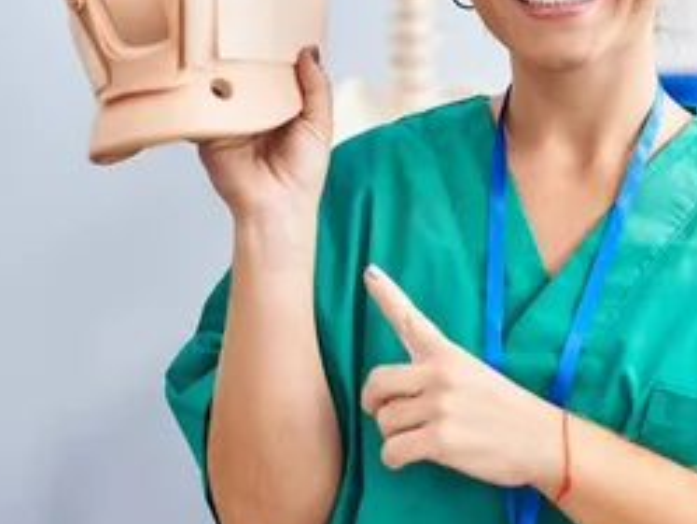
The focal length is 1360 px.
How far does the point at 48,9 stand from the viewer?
2182mm

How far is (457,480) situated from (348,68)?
144cm

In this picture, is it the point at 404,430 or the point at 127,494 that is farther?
the point at 127,494

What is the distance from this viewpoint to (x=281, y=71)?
34.2 inches

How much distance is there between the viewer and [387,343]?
0.91 m

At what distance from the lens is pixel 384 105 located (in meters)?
2.01

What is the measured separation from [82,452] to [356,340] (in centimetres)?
143

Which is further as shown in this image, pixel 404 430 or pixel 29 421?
pixel 29 421

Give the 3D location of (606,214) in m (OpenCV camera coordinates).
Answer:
(0.18, -0.03, 0.92)

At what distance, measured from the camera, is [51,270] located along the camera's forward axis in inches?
87.7

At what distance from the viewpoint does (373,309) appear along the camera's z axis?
0.93 metres

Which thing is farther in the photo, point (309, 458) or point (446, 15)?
point (446, 15)

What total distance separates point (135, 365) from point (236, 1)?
4.91ft

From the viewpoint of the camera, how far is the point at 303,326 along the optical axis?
88 cm

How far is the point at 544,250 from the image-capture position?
0.92 meters

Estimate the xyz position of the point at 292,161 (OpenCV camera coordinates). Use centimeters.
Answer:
(-4, -7, 88)

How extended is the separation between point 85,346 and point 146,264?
0.16 metres

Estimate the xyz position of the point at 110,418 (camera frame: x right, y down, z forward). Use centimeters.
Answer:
(-39, 25, 227)

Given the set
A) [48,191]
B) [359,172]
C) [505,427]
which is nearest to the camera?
[505,427]

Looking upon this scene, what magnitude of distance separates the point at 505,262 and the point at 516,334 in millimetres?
55

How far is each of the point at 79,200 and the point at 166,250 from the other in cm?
16

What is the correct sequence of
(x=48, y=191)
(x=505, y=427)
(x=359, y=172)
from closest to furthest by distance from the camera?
(x=505, y=427) → (x=359, y=172) → (x=48, y=191)

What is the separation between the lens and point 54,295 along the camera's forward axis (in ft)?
7.33
